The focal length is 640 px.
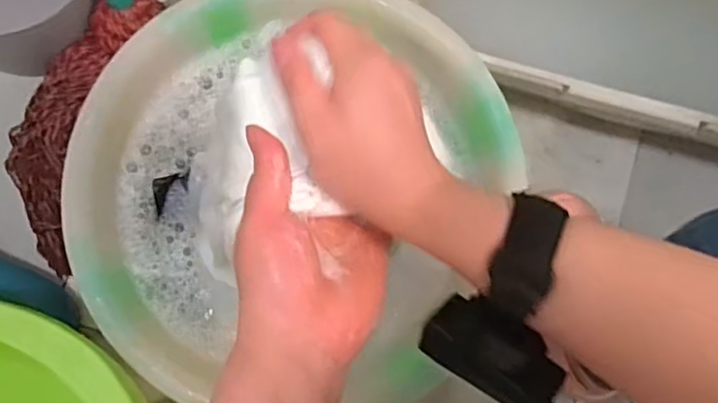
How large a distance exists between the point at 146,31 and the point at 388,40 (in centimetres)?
24.6

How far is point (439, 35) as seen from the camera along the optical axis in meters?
0.645

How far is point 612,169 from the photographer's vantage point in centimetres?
78.4

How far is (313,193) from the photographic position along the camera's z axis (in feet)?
1.056

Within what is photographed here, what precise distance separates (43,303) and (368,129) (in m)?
0.555

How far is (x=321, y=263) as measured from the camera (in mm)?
316

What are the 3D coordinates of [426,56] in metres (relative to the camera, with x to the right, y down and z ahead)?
(0.068, -0.147, 0.660)

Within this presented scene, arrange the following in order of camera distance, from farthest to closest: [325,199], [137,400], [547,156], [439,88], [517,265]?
[547,156]
[439,88]
[137,400]
[325,199]
[517,265]

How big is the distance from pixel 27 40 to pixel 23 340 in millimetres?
395

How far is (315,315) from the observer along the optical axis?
29.3 cm

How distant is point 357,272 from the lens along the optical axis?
324 millimetres

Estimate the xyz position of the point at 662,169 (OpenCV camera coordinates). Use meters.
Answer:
(0.393, -0.043, 0.869)

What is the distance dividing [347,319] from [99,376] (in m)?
0.325

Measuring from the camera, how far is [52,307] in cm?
70.5

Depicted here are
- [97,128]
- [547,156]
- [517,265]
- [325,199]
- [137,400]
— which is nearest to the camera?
[517,265]

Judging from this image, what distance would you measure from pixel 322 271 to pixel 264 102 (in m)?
0.092

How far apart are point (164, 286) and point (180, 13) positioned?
27.9cm

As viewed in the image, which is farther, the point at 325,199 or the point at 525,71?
the point at 525,71

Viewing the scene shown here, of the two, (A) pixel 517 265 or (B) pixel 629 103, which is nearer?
(A) pixel 517 265

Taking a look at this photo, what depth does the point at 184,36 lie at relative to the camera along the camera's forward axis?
64.6cm

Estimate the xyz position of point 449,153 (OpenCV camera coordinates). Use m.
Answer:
(0.095, -0.052, 0.695)

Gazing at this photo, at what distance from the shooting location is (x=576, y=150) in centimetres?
79.0

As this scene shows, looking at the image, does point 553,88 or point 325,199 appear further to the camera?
point 553,88
